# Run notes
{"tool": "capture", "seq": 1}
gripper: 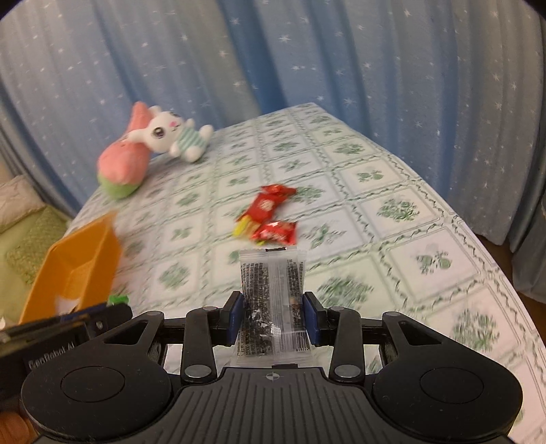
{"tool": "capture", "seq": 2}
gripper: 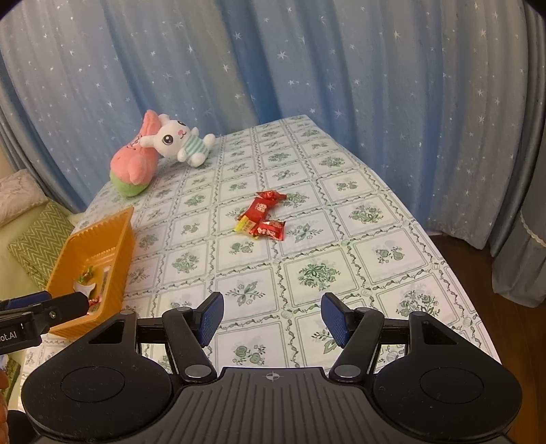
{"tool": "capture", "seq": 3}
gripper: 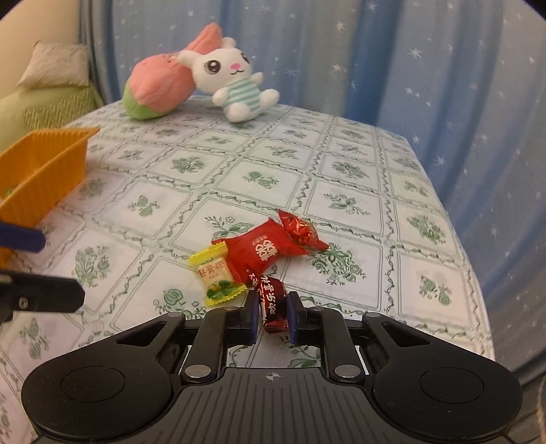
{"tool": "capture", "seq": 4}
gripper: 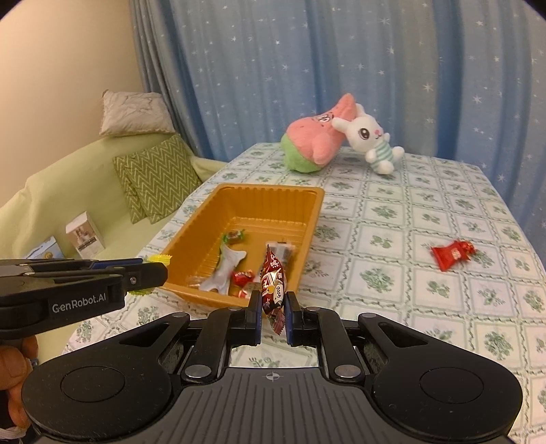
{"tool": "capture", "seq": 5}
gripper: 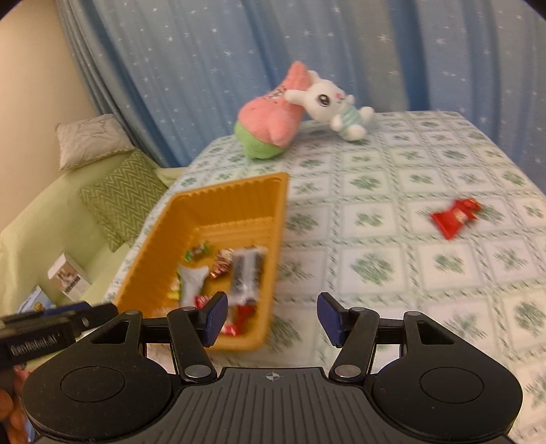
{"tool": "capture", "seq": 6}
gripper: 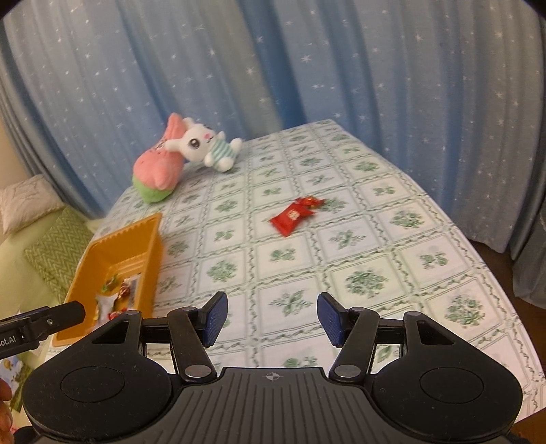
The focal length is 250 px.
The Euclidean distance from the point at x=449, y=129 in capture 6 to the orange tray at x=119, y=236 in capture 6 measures 1051 millimeters.
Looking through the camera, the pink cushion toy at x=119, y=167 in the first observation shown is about 485 millimeters away.
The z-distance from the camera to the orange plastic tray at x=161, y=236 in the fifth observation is 375 millimeters.
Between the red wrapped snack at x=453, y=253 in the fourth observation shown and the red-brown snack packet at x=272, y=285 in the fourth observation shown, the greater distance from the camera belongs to the red wrapped snack.
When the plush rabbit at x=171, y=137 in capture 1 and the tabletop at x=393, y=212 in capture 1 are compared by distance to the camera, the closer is the tabletop.
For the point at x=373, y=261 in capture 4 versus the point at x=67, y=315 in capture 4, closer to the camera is the point at x=67, y=315 in capture 4.
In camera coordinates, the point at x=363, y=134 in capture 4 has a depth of 547 millimeters.
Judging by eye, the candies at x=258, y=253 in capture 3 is 189 millimeters from the camera.
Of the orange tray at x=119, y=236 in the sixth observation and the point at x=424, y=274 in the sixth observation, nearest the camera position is the point at x=424, y=274 in the sixth observation.
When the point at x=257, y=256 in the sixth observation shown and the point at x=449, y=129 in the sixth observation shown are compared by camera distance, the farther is the point at x=449, y=129 in the sixth observation shown.
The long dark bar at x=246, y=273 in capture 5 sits 311 millimeters from the camera.
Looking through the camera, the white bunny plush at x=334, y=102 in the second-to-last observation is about 478 millimeters away.
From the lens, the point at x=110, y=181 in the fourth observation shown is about 1121 millimeters away.
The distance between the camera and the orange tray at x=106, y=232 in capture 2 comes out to 476 millimeters.
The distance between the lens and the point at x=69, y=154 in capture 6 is 1040 millimeters.
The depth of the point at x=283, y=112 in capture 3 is 507 millimeters.
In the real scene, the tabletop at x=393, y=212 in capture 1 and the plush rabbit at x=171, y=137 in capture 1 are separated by 494 millimeters, point to point.
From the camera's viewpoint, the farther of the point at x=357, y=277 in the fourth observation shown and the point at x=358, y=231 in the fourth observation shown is the point at x=358, y=231 in the fourth observation shown.
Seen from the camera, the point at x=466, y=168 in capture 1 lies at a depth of 833 millimeters.
